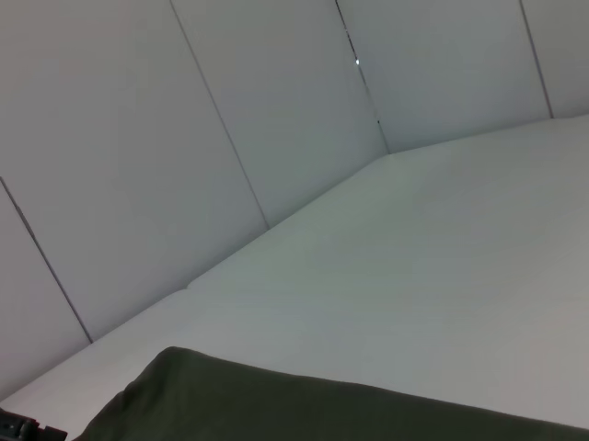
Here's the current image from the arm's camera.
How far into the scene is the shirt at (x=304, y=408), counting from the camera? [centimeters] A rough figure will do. about 45 centimetres
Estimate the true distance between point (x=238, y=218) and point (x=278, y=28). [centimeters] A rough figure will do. about 40 centimetres
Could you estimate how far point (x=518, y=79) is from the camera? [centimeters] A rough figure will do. about 102 centimetres
